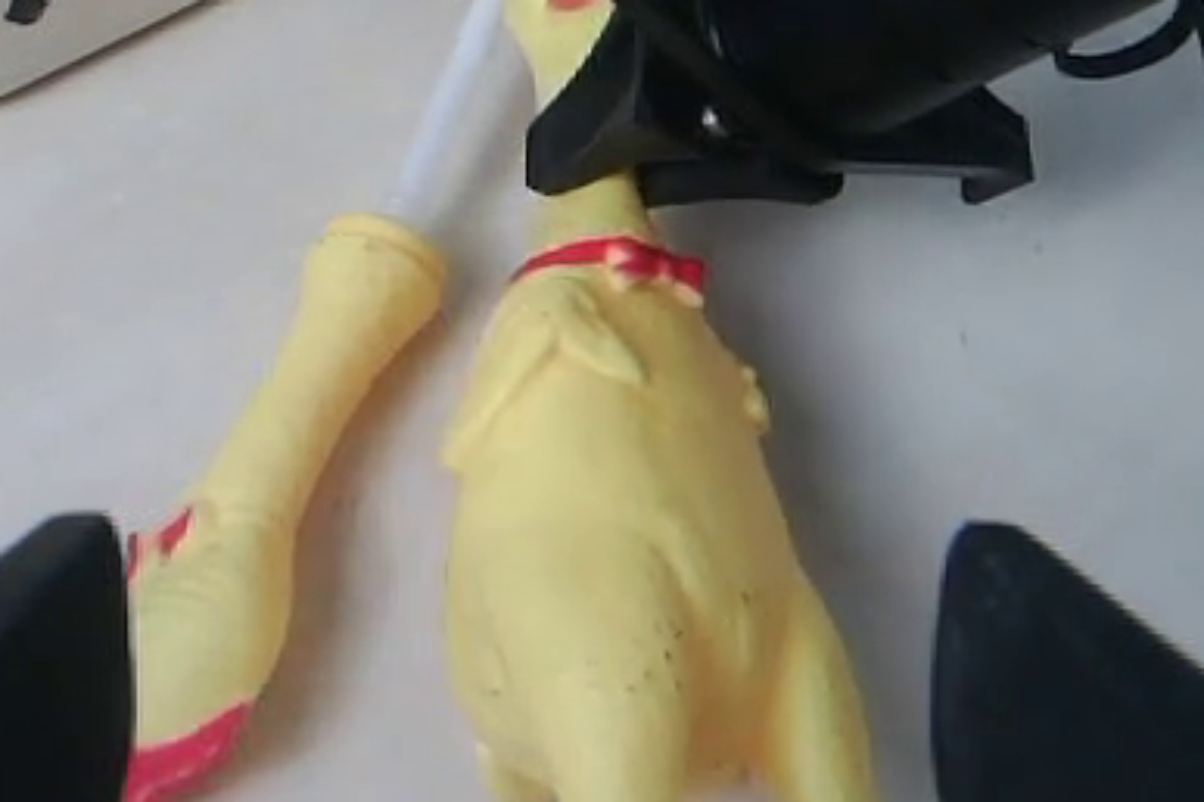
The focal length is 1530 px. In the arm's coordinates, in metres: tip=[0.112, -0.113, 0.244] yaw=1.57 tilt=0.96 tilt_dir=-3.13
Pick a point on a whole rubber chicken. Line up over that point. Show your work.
Whole rubber chicken: at (645, 651)
Going straight down, the gripper lands: below the picture
Gap right in the picture: about 0.019 m
Gap up in the picture: about 0.058 m
Picture right, in the arm's axes = (cos(yaw), sin(yaw)) = (cos(1.57), sin(1.57)) = (0.001, 1.000)
Picture up, in the arm's axes = (-sin(yaw), cos(yaw)) = (-1.000, 0.001)
Move = gap right * picture right + gap up * picture up = 0.019 * (0.001, 1.000) + 0.058 * (-1.000, 0.001) = (-0.058, 0.019) m
Target = tip + move = (0.112, -0.113) + (-0.058, 0.019) = (0.054, -0.094) m
Distance to move = sqrt((-0.058)^2 + 0.019^2) = 0.061 m
Lined up to begin with (within 0.02 m)? 0.061 >= 0.02, so no
